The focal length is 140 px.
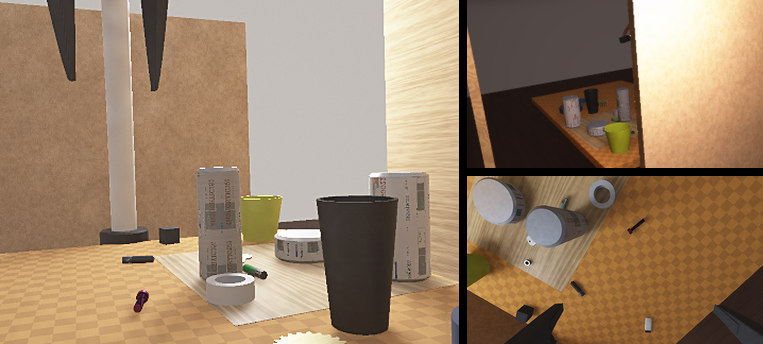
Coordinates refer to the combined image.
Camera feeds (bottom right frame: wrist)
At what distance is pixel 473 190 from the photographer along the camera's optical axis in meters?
0.259

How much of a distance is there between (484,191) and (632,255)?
31.2 cm

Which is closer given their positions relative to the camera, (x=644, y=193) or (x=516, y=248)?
(x=644, y=193)

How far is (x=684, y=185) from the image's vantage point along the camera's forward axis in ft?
0.909

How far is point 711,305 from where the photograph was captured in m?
0.347

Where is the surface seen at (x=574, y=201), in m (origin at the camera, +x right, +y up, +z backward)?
(-0.085, 0.121, -0.292)

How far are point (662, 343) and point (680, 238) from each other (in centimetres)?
28.9

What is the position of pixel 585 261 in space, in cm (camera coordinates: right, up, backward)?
(-6.9, -0.3, -32.7)

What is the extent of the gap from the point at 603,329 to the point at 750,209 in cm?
43.2

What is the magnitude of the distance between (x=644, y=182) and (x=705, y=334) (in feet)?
4.308

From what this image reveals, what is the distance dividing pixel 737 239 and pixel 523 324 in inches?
30.29

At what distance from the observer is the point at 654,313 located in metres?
0.359

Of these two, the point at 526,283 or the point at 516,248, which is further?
the point at 526,283

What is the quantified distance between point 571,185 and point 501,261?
9.69 inches

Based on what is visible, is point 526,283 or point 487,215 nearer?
point 487,215

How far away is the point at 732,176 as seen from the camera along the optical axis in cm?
27.1

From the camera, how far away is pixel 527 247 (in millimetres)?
322

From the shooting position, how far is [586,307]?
361mm

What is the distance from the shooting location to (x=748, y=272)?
0.322 m

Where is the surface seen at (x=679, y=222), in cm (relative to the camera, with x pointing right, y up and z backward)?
(13.5, 8.0, -29.6)

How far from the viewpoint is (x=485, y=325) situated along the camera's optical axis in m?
0.495
